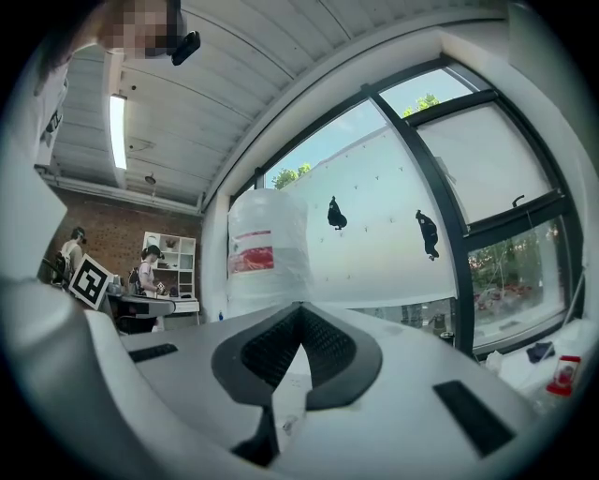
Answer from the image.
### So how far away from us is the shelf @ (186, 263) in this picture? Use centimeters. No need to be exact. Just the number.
259

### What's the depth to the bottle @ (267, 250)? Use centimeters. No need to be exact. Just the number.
36

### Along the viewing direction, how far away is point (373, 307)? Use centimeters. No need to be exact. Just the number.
83

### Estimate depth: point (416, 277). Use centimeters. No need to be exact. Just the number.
67

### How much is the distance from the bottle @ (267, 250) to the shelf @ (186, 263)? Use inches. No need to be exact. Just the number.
132

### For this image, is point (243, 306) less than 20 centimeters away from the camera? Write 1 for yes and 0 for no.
0

